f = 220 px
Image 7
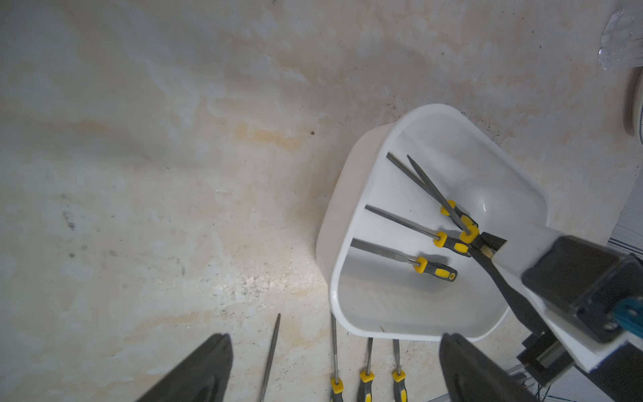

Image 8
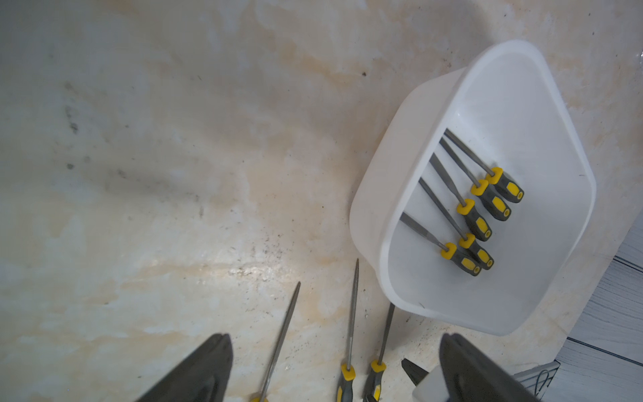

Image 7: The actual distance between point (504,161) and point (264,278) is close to 8.7 inches.
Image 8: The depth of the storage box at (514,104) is 6.4 inches.
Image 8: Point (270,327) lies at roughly 7.4 inches from the camera.
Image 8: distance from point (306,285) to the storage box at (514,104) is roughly 8.0 inches
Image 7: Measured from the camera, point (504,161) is 7.3 inches away.
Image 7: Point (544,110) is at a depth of 11.5 inches.
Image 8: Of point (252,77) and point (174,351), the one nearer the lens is point (252,77).
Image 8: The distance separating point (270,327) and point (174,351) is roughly 2.7 inches.
